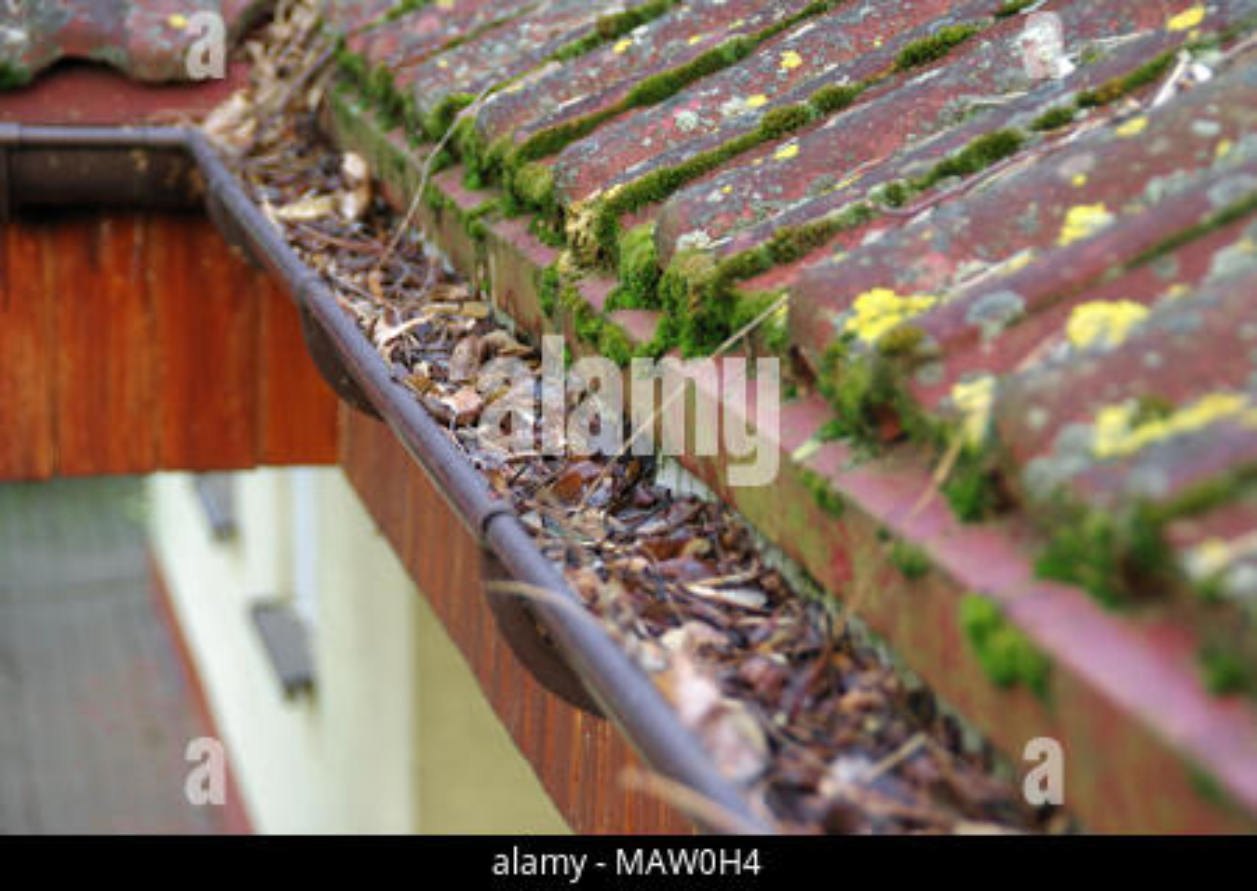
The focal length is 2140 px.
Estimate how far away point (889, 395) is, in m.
0.98
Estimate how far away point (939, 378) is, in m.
0.96
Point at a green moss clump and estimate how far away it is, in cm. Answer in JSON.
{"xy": [1004, 646], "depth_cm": 85.8}
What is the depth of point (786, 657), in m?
0.99
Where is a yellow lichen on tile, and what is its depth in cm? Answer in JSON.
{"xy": [884, 311], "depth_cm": 101.0}
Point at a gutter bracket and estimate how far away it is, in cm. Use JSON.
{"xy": [534, 643], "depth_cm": 104.0}
